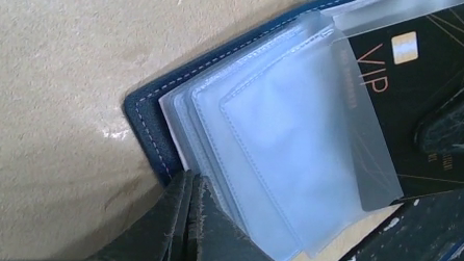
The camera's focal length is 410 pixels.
Q: The gripper needs to line up with the dark card at x=417, y=60; what side-to-side move does that take?
A: Should be 8.5cm to the right.
Q: Would the gripper still be short of the dark card at x=417, y=60 after advancing 1cm in the direction it points? Write 1 for yes and 0 for no.
A: 1
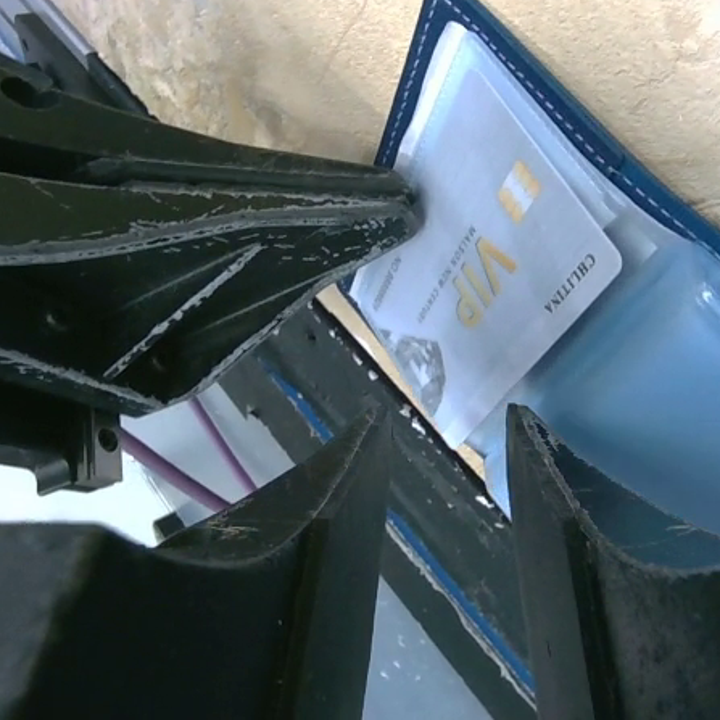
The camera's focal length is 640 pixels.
Q: The gripper needs to line up with the silvery VIP credit card at x=467, y=302; what side-to-side move does that take?
A: Should be 0.5cm to the right.
Q: Would the gripper still be short of the silvery VIP credit card at x=467, y=302 after advancing 3.6cm in the direction it points? Write 1 for yes and 0 for no.
A: 0
